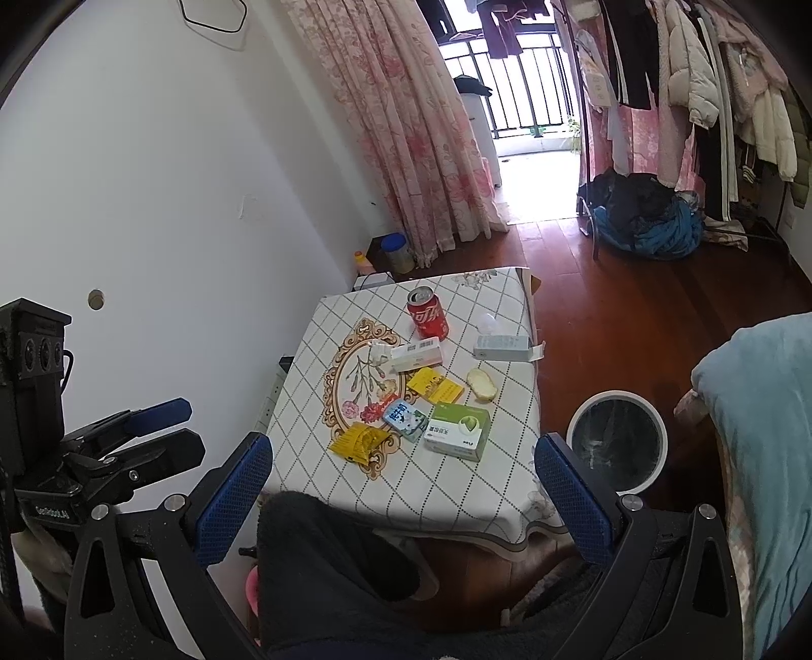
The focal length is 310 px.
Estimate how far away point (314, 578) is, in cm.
34.0
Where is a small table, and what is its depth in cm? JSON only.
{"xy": [487, 508], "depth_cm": 39.7}
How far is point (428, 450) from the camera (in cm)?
49.3
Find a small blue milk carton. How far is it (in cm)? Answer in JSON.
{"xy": [405, 418], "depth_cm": 51.0}
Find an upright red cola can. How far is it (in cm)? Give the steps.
Location: (428, 312)
Endpoints: (415, 288), (439, 339)
Span in the image = √((439 − 415)² + (339 − 288)²) = 56 px
True span ≈ 11.2 cm
Distance = focal length × true span ÷ span in the image = 310 × 11.2 ÷ 56 = 62.0 cm
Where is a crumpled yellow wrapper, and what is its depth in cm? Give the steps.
Location: (358, 443)
Endpoints: (345, 430), (372, 451)
Span in the image = √((372 − 345)² + (451 − 430)²) = 34 px
True span ≈ 5.7 cm
Distance = focal length × true span ÷ span in the image = 310 × 5.7 ÷ 34 = 52.0 cm
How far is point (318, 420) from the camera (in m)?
0.61
